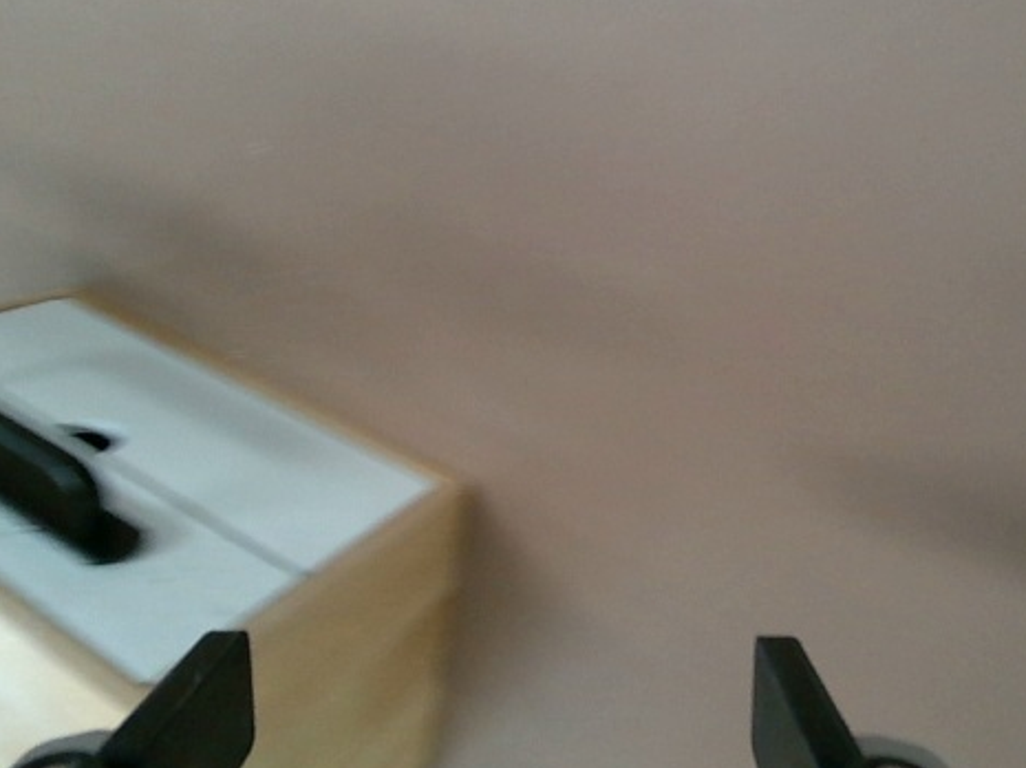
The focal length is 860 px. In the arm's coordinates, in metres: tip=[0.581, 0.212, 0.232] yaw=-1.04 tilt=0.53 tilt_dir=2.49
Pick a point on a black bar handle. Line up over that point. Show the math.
Black bar handle: pixel (12, 460)
Going straight down, the gripper lands at: (795, 340)
Offset right in the picture: about -0.305 m
Offset up in the picture: about -0.055 m
Picture right, in the arm's axes = (cos(yaw), sin(yaw)) = (cos(-1.04), sin(-1.04)) = (0.506, -0.862)
Picture up, in the arm's axes = (-sin(yaw), cos(yaw)) = (0.862, 0.506)
Move = offset right * picture right + offset up * picture up = -0.305 * (0.506, -0.862) + (-0.055) * (0.862, 0.506) = (-0.202, 0.235) m
Goal = tip + move = (0.581, 0.212) + (-0.202, 0.235) = (0.379, 0.447) m
Distance to move = sqrt((-0.202)^2 + 0.235^2) = 0.310 m
Lined up already (within 0.02 m)? 0.310 >= 0.02, so no
